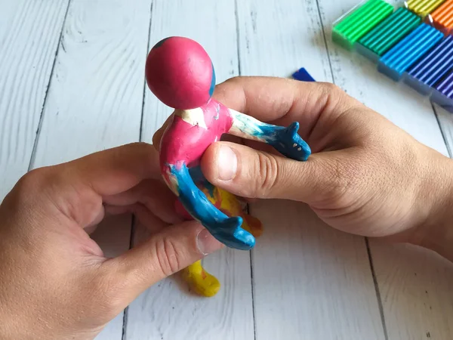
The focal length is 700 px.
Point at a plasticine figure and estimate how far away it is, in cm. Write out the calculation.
Position in the image: (193, 138)
Endpoints: (175, 36), (218, 285)
Span in pixels = sqrt((218 - 175)**2 + (285 - 36)**2) = 253 px
True span ~ 11.5 cm
Distance = focal length * true span / span in pixels = 700 * 11.5 / 253 = 31.8 cm
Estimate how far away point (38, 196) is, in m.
0.369
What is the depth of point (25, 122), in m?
0.461
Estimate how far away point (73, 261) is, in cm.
35.5
